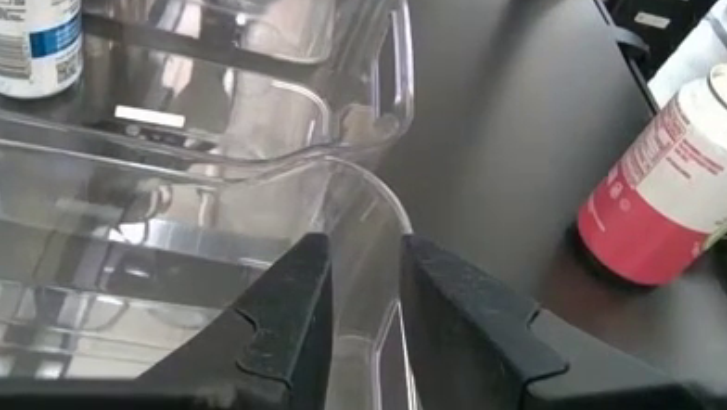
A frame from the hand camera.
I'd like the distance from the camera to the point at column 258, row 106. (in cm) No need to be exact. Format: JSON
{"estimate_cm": 36}
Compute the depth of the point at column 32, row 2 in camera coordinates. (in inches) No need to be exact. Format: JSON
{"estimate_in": 10}
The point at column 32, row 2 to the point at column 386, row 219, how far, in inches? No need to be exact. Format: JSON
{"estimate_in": 8}
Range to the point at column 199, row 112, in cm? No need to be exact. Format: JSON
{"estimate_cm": 34}
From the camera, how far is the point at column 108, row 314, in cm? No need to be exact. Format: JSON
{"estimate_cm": 25}
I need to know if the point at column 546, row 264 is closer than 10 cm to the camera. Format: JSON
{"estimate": false}
